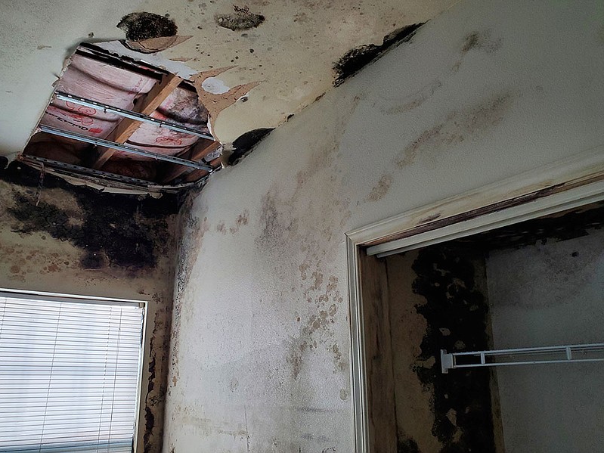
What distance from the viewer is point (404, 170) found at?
171 cm

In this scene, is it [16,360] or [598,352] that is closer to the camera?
[598,352]

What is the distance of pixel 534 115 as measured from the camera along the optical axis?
4.42 ft

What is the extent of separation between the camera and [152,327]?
320cm

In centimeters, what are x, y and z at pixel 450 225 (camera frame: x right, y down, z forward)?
(49, 0, 160)

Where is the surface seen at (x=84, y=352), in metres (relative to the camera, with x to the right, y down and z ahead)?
(-1.32, 0.76, 2.96)

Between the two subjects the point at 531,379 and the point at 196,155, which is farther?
the point at 196,155

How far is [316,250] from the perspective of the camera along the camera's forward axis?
6.75 feet

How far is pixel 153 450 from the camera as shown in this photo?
3.02 m

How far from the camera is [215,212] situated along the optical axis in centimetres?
298

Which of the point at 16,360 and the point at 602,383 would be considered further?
the point at 16,360

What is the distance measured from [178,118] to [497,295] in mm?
1898

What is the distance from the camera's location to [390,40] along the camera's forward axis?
1.87m

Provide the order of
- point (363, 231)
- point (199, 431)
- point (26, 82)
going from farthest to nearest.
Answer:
point (199, 431)
point (26, 82)
point (363, 231)

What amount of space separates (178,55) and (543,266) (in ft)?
5.99

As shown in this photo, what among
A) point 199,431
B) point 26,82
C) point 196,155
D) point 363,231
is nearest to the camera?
point 363,231

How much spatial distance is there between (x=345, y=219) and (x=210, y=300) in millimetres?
1209

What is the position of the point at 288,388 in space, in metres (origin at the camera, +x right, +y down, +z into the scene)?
(-0.06, 0.68, 2.05)

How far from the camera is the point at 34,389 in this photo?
9.05ft

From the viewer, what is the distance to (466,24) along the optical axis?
162cm

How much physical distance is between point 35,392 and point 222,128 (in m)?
1.82

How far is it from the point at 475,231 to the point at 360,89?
0.77m

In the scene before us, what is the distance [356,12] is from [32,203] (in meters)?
2.29
